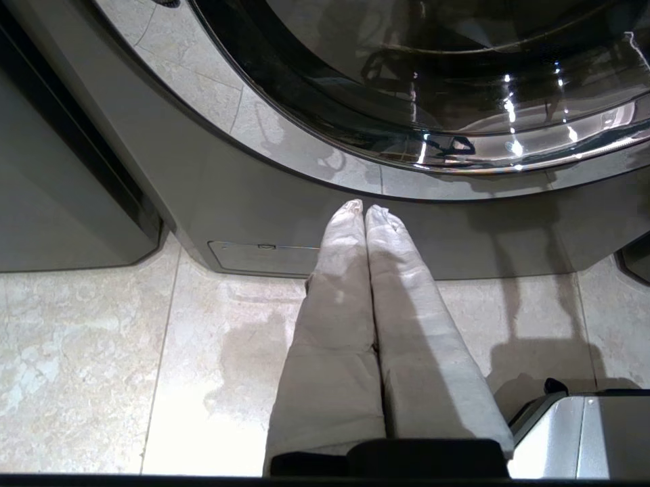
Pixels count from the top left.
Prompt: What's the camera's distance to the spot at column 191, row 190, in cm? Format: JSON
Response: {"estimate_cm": 46}

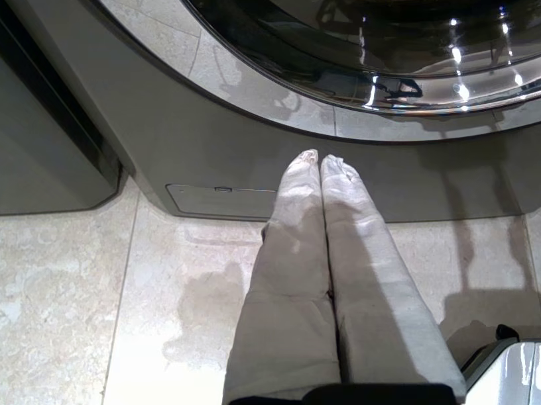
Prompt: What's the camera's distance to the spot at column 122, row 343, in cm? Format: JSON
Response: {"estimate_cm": 67}

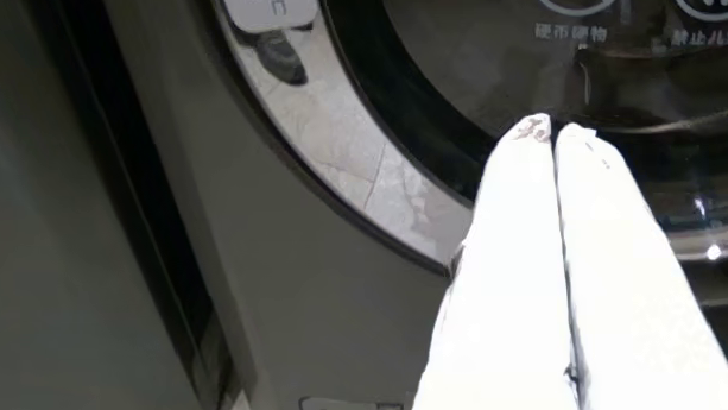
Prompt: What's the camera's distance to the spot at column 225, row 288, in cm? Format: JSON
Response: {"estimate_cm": 61}

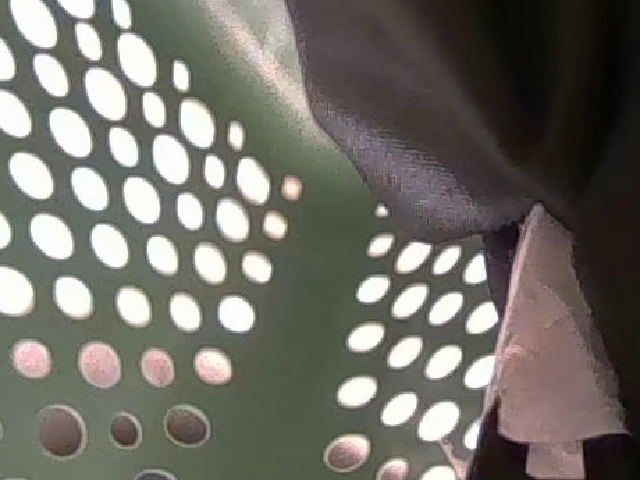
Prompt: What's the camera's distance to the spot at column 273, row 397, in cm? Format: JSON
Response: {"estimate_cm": 38}

